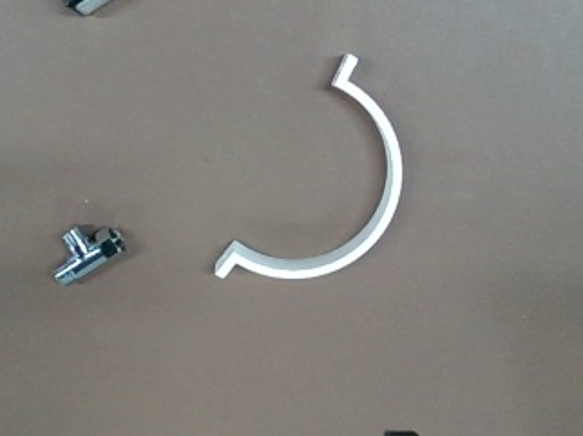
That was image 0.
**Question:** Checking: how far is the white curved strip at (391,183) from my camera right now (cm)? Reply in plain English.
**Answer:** It's roughly 53.8 cm from the lens.

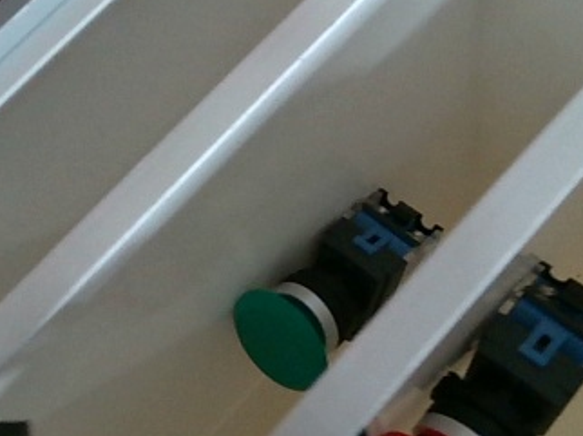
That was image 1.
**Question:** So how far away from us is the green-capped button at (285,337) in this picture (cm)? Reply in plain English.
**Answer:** I'd say 22.8 cm.

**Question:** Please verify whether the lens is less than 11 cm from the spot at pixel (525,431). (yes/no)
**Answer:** No

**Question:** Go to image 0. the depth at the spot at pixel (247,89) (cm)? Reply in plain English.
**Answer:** That's 53.1 cm.

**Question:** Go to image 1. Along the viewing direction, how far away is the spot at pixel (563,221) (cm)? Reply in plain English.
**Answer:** The spot at pixel (563,221) sits about 22.9 cm away.

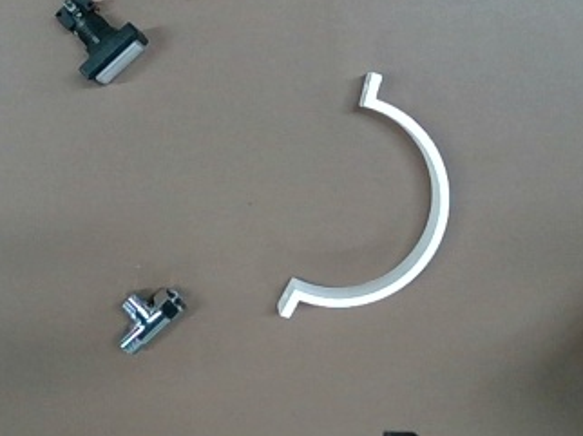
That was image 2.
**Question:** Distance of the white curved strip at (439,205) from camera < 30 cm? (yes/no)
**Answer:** No

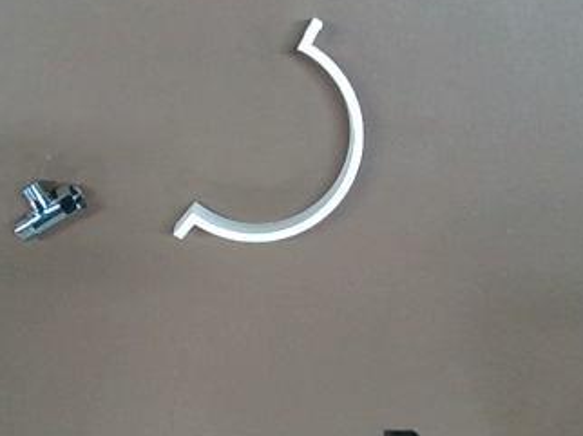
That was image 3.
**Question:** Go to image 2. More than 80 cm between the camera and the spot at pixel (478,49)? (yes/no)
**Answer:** No

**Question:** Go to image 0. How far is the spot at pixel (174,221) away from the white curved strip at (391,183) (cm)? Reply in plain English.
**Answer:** About 17.0 cm apart.

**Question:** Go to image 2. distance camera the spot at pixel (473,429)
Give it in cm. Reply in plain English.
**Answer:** I'd estimate 58.9 cm.

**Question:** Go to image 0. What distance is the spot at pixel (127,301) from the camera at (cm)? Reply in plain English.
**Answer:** 56.4 cm or so.

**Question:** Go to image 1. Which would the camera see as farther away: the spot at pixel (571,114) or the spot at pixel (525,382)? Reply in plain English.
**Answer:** The spot at pixel (525,382) is the farther one.

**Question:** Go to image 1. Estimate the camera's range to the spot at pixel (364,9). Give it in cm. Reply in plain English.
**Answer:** Depth: 17.1 cm.

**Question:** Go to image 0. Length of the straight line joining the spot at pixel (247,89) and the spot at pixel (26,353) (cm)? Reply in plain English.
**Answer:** ~28.4 cm

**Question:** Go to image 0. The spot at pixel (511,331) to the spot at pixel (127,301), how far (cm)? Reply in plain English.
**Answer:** About 31.1 cm.

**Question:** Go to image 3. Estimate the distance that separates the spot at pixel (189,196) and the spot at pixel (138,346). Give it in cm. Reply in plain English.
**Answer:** Straight line: 13.6 cm.

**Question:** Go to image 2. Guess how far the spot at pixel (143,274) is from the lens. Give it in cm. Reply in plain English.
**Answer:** I'd say 54.8 cm.

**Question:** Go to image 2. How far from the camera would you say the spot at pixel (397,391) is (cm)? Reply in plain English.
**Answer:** 57.9 cm.

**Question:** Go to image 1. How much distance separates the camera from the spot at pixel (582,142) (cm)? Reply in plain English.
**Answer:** The spot at pixel (582,142) sits about 15.6 cm away.

